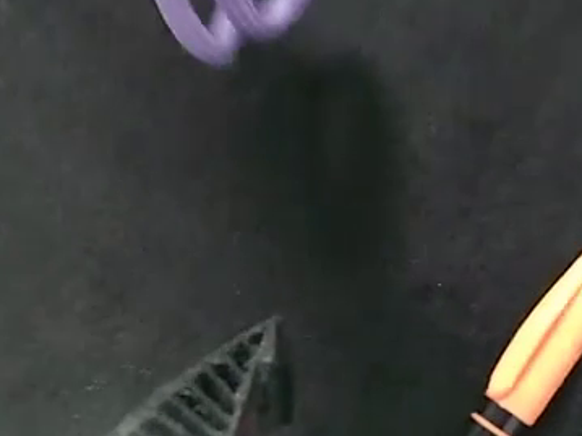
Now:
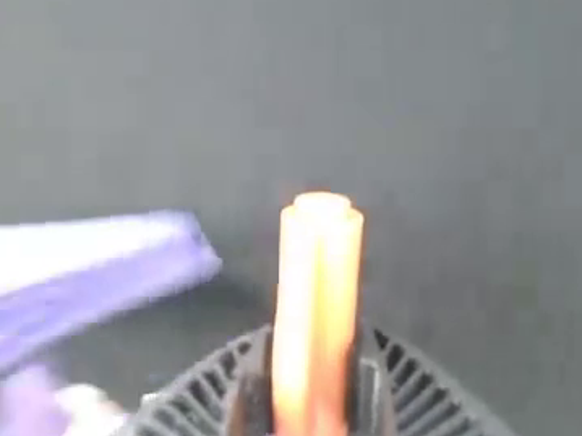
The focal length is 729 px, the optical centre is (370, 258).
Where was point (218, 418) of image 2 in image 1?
on the gripper
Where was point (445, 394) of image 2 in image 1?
on the gripper
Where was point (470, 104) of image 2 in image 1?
out of view
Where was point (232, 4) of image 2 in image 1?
out of view
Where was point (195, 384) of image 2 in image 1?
on the gripper
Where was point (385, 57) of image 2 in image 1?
out of view
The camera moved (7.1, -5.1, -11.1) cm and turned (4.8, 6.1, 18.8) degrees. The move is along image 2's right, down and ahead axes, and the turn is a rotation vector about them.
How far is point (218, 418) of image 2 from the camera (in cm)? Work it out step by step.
In image 1: it moves with the camera, so can't triangulate
Depth ≈ 11.3 cm
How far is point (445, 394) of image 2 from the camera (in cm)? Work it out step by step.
In image 1: it moves with the camera, so can't triangulate
Depth ≈ 11.5 cm
